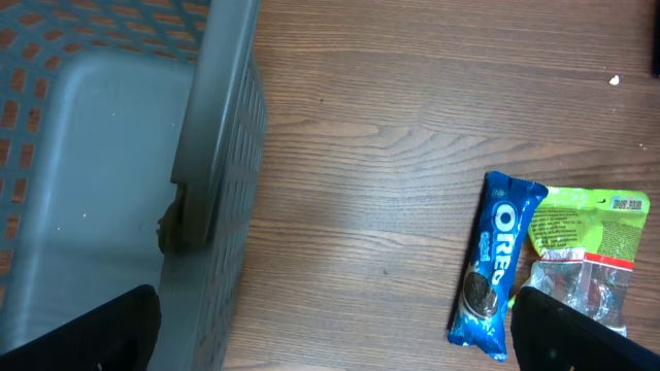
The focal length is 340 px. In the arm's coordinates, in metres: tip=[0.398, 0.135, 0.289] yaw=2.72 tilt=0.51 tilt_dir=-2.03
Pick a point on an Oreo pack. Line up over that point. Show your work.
Oreo pack: pixel (514, 195)
Going straight down, the gripper lands at: (325, 228)
Gap right in the picture: about 0.206 m
Gap up in the picture: about 0.040 m
Picture right, in the arm's axes = (cos(yaw), sin(yaw)) = (cos(2.72), sin(2.72)) = (-0.912, 0.409)
Picture up, in the arm's axes = (-sin(yaw), cos(yaw)) = (-0.409, -0.912)
Move = gap right * picture right + gap up * picture up = 0.206 * (-0.912, 0.409) + 0.040 * (-0.409, -0.912) = (-0.204, 0.048) m
Goal = tip + move = (0.398, 0.135) + (-0.204, 0.048) = (0.194, 0.183) m
Distance to move = sqrt((-0.204)^2 + 0.048^2) = 0.210 m
Lined up before the move (within 0.02 m)? 0.210 >= 0.02, so no
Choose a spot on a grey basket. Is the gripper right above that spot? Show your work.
Grey basket: pixel (134, 108)
Going straight down, the gripper lands at: (325, 228)
Gap right in the picture: about -0.221 m
Gap up in the picture: about 0.136 m
Picture right, in the arm's axes = (cos(yaw), sin(yaw)) = (cos(2.72), sin(2.72)) = (-0.912, 0.409)
Picture up, in the arm's axes = (-sin(yaw), cos(yaw)) = (-0.409, -0.912)
Move = gap right * picture right + gap up * picture up = -0.221 * (-0.912, 0.409) + 0.136 * (-0.409, -0.912) = (0.146, -0.214) m
Goal = tip + move = (0.398, 0.135) + (0.146, -0.214) = (0.544, -0.079) m
Distance to move = sqrt(0.146^2 + (-0.214)^2) = 0.259 m
Lined up (within 0.02 m)? 0.259 >= 0.02, so no
